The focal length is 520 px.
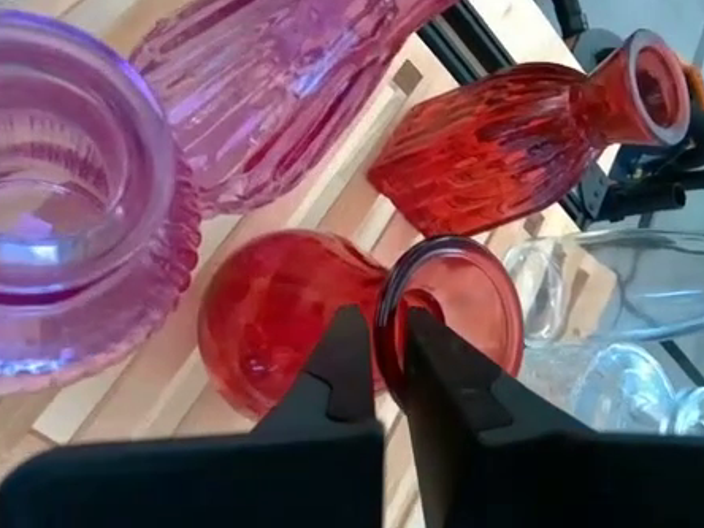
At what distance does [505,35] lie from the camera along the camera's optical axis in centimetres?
55.1

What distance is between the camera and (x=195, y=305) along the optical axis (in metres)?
0.183

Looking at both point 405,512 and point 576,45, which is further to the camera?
point 576,45

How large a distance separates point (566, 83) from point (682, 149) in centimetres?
143.4

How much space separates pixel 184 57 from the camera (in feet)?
0.432

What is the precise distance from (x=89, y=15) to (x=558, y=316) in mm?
255

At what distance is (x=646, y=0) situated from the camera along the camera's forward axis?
2.454m

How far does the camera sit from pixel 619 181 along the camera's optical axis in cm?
143.9

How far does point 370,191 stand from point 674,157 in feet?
4.720

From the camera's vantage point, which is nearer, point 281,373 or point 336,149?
point 281,373

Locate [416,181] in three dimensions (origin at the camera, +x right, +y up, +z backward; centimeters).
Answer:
(2.7, 3.5, -21.6)

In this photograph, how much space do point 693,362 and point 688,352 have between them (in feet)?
0.197

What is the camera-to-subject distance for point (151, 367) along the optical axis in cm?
17.3

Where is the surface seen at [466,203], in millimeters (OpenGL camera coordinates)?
(47, 25, -211)

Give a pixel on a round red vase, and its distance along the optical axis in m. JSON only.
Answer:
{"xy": [303, 319], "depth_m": 0.142}

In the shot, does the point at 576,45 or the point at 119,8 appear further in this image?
the point at 576,45

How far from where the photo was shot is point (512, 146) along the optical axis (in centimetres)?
18.6

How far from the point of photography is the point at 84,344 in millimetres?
87
